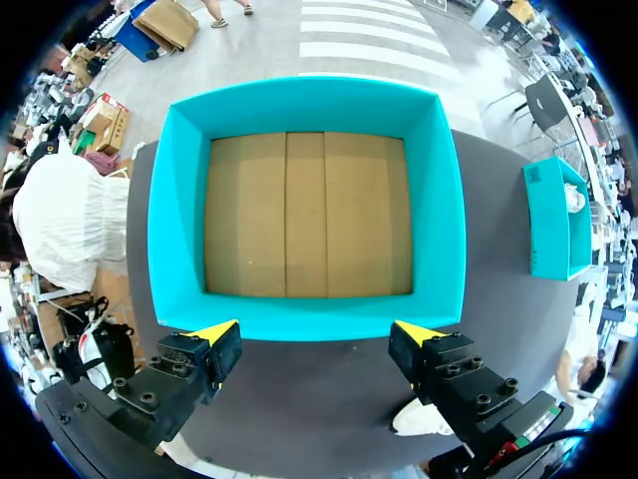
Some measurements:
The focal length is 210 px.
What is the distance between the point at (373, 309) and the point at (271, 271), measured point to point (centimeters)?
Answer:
about 16.8 centimeters
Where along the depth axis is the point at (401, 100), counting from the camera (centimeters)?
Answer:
about 22.3 centimeters
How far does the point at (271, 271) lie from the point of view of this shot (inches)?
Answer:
about 13.1 inches
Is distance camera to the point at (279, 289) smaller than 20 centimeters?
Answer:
no
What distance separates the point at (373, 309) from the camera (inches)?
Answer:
about 10.6 inches
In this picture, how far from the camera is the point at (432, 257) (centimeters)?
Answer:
about 27.1 centimeters
